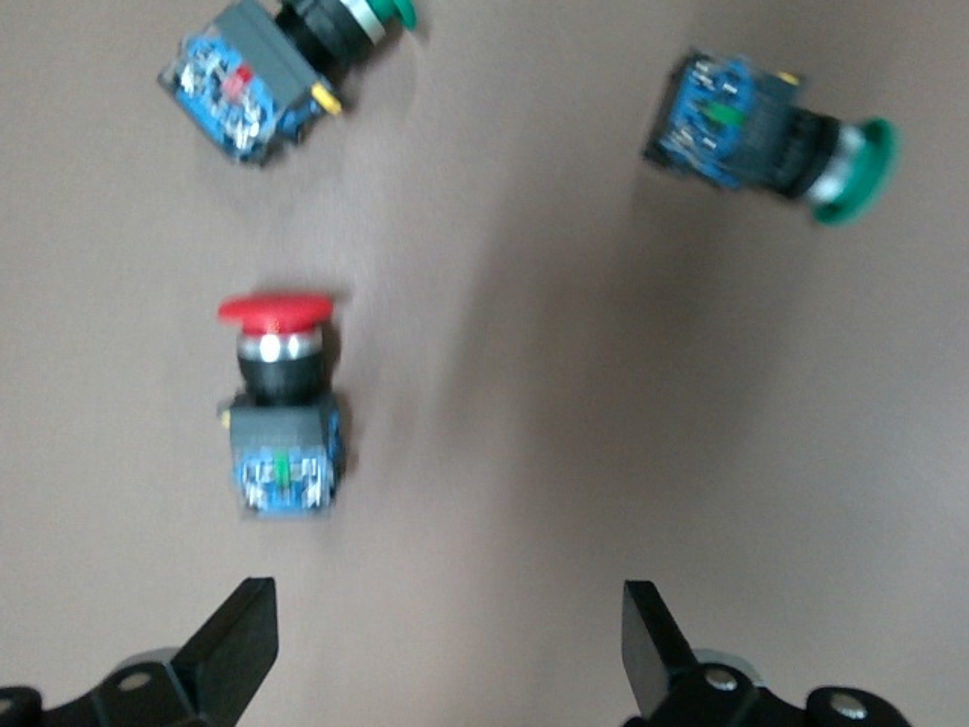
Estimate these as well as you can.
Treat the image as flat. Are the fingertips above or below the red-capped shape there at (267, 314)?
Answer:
below
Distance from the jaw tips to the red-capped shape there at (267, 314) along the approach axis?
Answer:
38 millimetres
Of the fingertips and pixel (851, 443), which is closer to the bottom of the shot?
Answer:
the fingertips
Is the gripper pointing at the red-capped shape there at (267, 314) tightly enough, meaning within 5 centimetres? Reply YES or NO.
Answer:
NO
